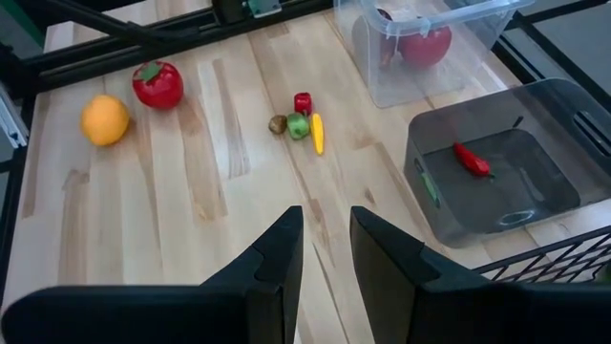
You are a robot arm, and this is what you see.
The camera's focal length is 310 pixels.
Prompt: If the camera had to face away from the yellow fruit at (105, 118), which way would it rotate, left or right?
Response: right

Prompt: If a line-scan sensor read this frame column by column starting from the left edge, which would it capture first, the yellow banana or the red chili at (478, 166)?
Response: the yellow banana

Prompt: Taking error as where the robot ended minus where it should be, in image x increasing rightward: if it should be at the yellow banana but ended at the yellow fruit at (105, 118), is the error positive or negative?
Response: negative

